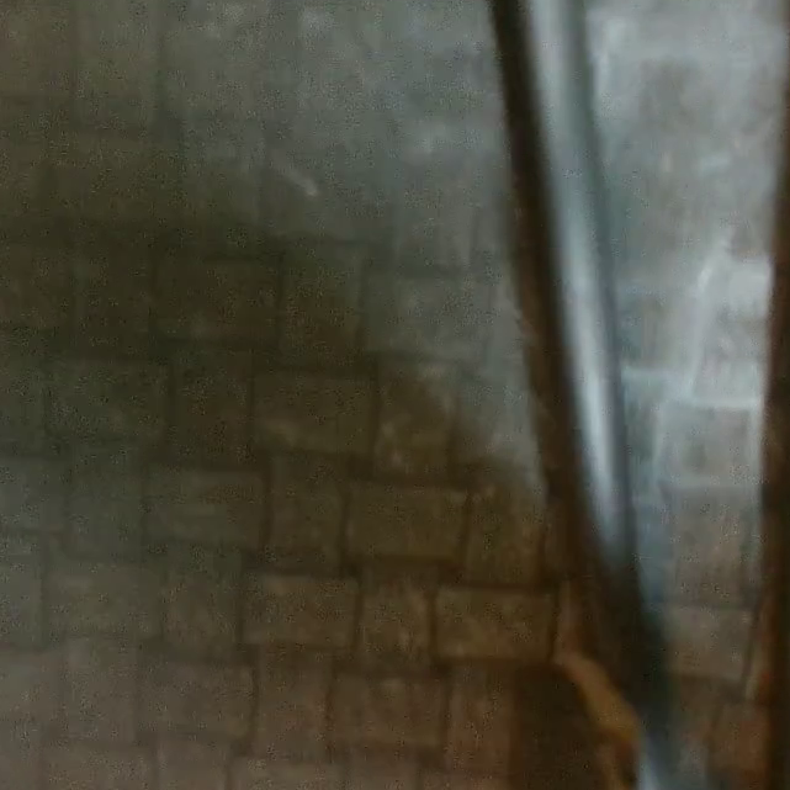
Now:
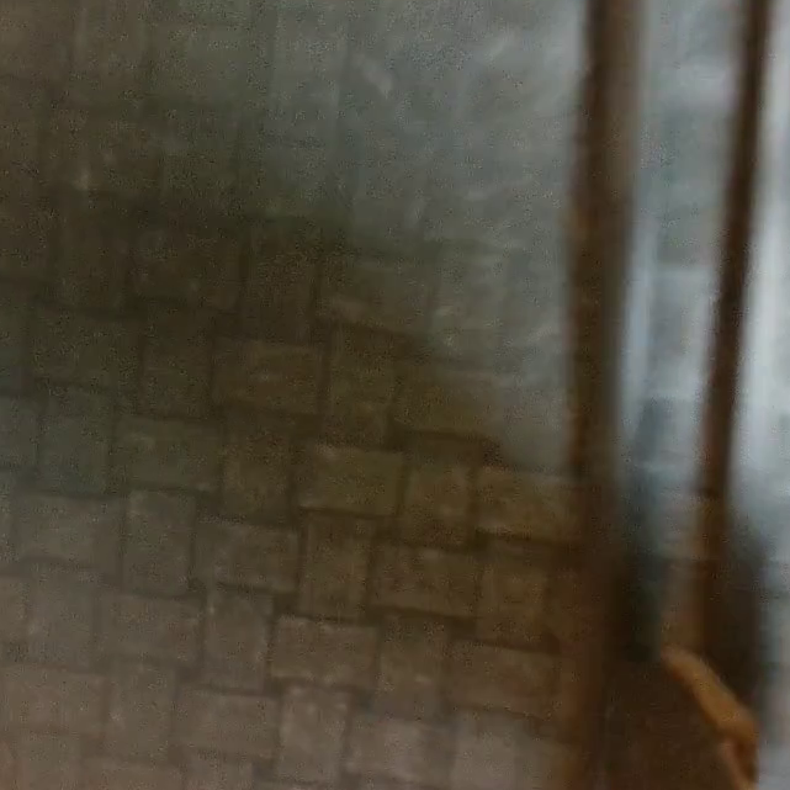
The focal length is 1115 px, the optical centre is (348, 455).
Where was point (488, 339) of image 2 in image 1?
[440, 453]
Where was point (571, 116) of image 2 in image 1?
[511, 211]
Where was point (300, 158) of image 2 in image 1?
[221, 275]
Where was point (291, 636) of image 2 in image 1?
[249, 780]
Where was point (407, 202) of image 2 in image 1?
[341, 314]
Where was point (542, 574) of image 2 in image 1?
[518, 697]
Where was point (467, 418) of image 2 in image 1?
[424, 537]
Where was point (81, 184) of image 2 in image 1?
out of view
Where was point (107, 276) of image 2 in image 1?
[24, 414]
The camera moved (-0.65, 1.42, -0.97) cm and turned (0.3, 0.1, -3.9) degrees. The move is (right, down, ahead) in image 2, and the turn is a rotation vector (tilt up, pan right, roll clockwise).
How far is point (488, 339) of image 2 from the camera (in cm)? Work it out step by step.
In image 1: (440, 453)
Lens distortion: small
With the camera's turn undone = (440, 453) rotated by (-0.3, -0.1, 3.9) degrees = (438, 465)
Shift in y = 465 - 339 = 126 px
Pixels from centre = 465 - 455 = 10 px
Depth = (focal length * move down - pixels from centre * move ahead) / shift = (1115 * 1.42 - 10 * (-0.97)) / 126 = (1583.3 - (-9.7)) / 126 = 1593 / 126 = 12.6 cm
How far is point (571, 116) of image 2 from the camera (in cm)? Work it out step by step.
In image 1: (511, 211)
Lens distortion: small
With the camera's turn undone = (511, 211) rotated by (-0.3, -0.1, 3.9) degrees = (525, 229)
Shift in y = 229 - 116 = 113 px
Pixels from centre = 229 - 455 = -226 px
Depth = (focal length * move down - pixels from centre * move ahead) / shift = (1115 * 1.42 - (-226) * (-0.97)) / 113 = (1583.3 - 219.22) / 113 = 1364.08 / 113 = 12.1 cm
